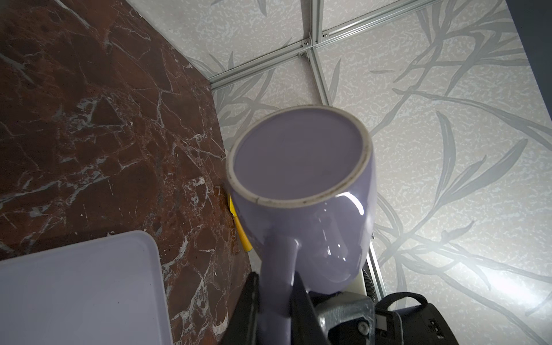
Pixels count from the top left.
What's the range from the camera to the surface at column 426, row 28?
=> 0.62 m
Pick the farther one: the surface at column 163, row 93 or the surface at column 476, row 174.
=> The surface at column 476, row 174
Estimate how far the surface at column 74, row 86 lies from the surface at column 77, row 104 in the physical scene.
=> 0.02 m
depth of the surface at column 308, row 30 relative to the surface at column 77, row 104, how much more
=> 0.38 m
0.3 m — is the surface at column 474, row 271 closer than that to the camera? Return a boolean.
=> False
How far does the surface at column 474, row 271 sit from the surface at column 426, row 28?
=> 0.71 m
